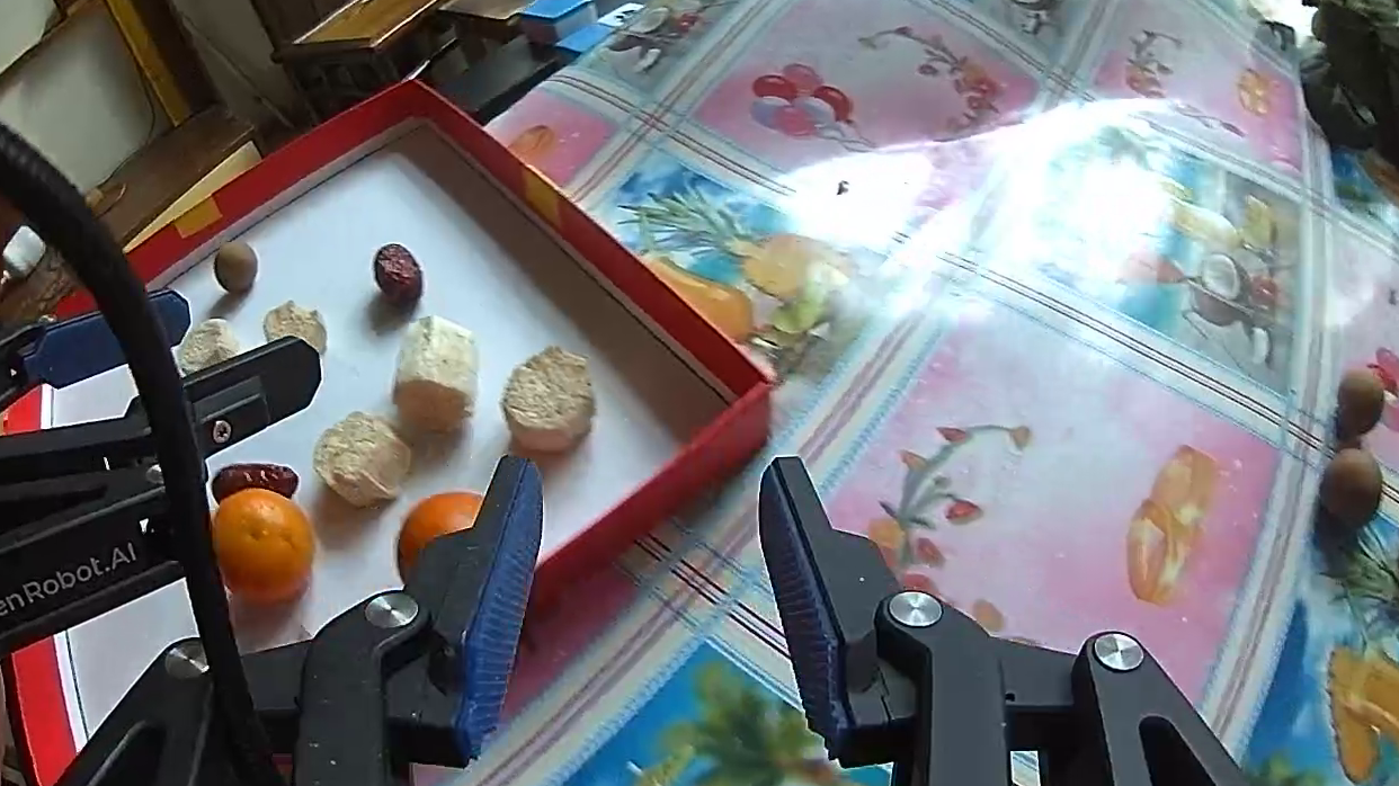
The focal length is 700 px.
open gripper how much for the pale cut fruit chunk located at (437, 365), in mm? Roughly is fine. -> 25 mm, roughly.
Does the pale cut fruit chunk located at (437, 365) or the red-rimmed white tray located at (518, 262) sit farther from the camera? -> Looks like the red-rimmed white tray.
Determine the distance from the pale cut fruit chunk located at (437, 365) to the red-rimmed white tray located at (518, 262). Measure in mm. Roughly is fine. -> Just about 73 mm.
